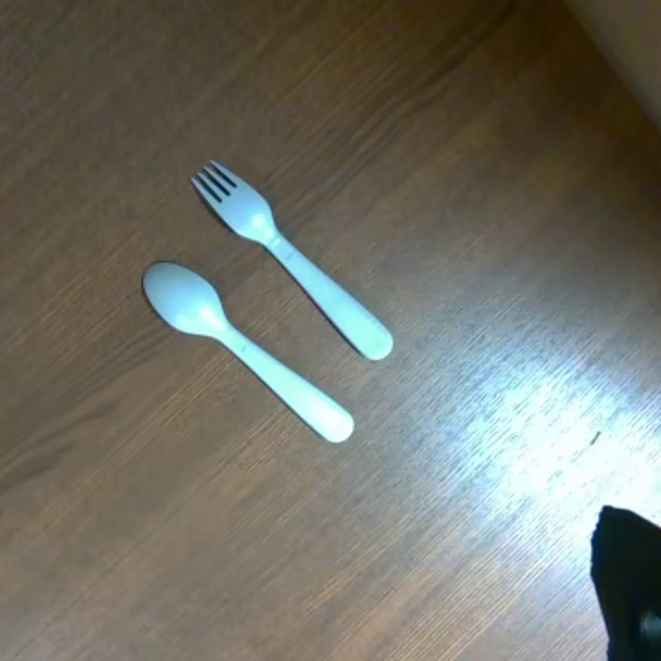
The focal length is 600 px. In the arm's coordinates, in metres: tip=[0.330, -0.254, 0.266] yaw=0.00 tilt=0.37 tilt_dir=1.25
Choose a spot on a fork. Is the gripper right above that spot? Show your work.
Fork: pixel (228, 193)
Spot straight below the gripper: (220, 351)
Error right in the picture ≈ 0.005 m
Error up in the picture ≈ 0.094 m
Picture right, in the arm's axes = (cos(yaw), sin(yaw)) = (cos(0.00), sin(0.00)) = (1.000, 0.000)
Picture up, in the arm's axes = (-sin(yaw), cos(yaw)) = (0.000, 1.000)
Move = error right × picture right + error up × picture up = 0.005 × (1.000, 0.000) + 0.094 × (0.000, 1.000) = (0.005, 0.094) m
Target = tip + move = (0.330, -0.254) + (0.005, 0.094) = (0.335, -0.160) m
Distance to move = √(0.005² + 0.094²) = 0.094 m
Lined up (within 0.02 m)? 0.094 ≥ 0.02, so no
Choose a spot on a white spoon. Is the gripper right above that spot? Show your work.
White spoon: pixel (182, 296)
Spot straight below the gripper: (220, 351)
Error right in the picture ≈ -0.022 m
Error up in the picture ≈ 0.034 m
Picture right, in the arm's axes = (cos(yaw), sin(yaw)) = (cos(0.00), sin(0.00)) = (1.000, 0.000)
Picture up, in the arm's axes = (-sin(yaw), cos(yaw)) = (0.000, 1.000)
Move = error right × picture right + error up × picture up = -0.022 × (1.000, 0.000) + 0.034 × (0.000, 1.000) = (-0.022, 0.034) m
Target = tip + move = (0.330, -0.254) + (-0.022, 0.034) = (0.308, -0.220) m
Distance to move = √((-0.022)² + 0.034²) = 0.040 m
Lined up (within 0.02 m)? 0.040 ≥ 0.02, so no
